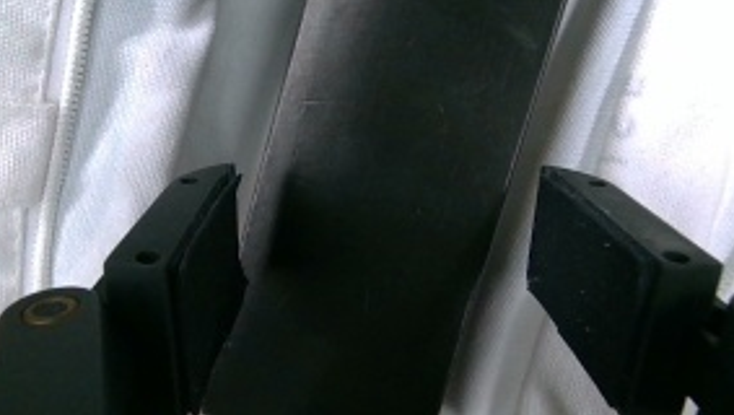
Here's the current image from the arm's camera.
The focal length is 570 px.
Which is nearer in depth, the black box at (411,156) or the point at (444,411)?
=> black box at (411,156)
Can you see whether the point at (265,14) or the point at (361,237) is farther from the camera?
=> point at (265,14)
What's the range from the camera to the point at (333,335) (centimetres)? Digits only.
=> 11.4
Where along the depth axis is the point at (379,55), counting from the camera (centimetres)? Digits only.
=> 10.9
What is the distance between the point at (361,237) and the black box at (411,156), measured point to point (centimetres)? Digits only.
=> 1.8
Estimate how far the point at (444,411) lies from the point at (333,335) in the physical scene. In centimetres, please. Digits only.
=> 5.8
